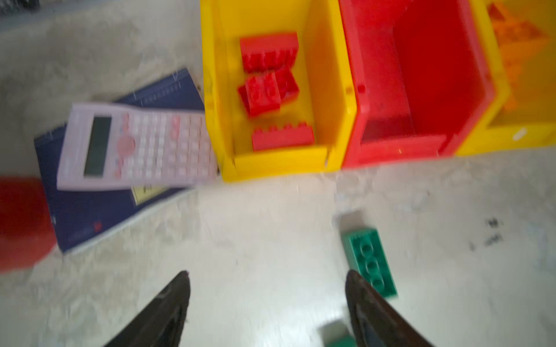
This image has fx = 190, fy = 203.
Q1. Sweeping the gripper from the image's left edge toward its right edge, which object does it meet first, the longer red studded brick @ (273, 139) or the calculator?
A1. the calculator

Q2. Would cropping away the left half of this picture keep the calculator in view?
A2. no

